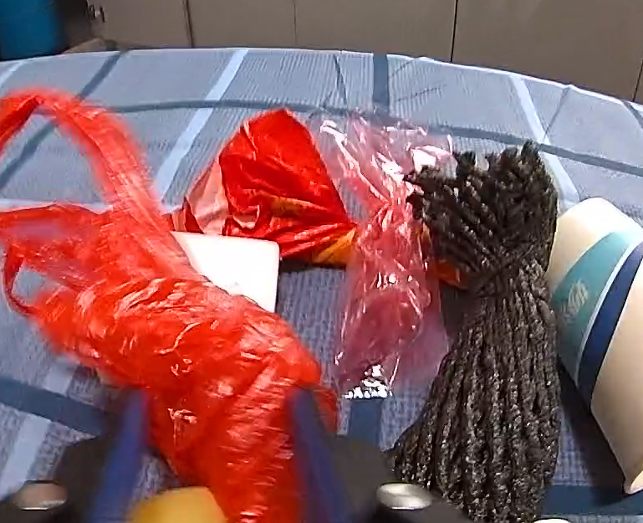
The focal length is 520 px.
<question>Please report the distance between the lens and the red plastic bag at <179, 326>. (Unit: mm)</question>
<answer>About 108mm.</answer>
<question>Find an orange-red wrapper. Give the pixel, then the depth in mm.</question>
<answer><281, 191>, 200mm</answer>
